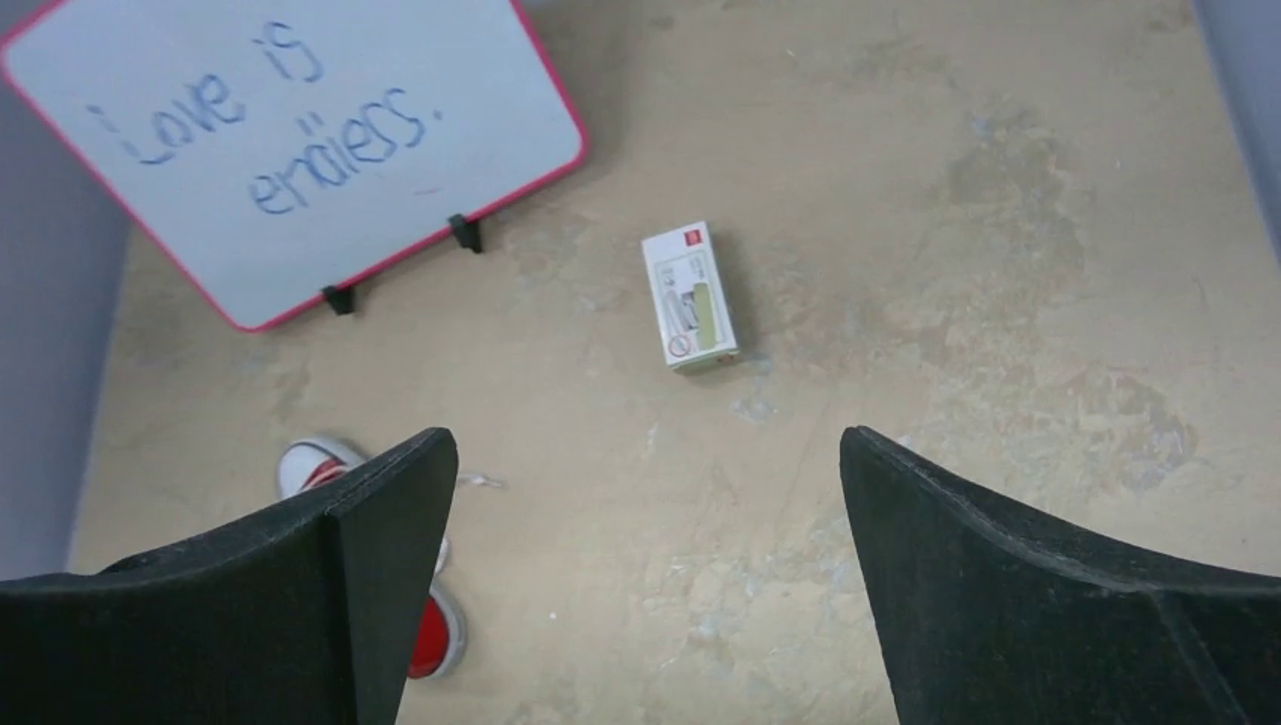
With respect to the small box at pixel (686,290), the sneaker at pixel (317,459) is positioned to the left in the frame.
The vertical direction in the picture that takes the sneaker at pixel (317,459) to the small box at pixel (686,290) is up.
